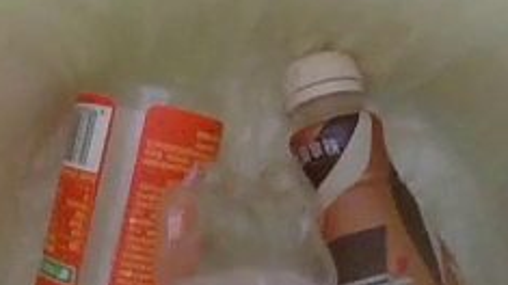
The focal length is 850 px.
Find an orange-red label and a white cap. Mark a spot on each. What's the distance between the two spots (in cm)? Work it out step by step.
Orange-red label: pixel (180, 141), depth ≈ 30.7 cm
White cap: pixel (321, 76), depth ≈ 33.2 cm
Gap across the image ≈ 6.0 cm
Depth gap = 33.2 - 30.7 = 2.5 cm
Straight-line distance = √(gap across the image² + depth gap²) = √(6.0² + 2.5²) = 6.5 cm
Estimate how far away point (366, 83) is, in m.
0.339
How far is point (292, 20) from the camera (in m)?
0.308
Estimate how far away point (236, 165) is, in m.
0.347
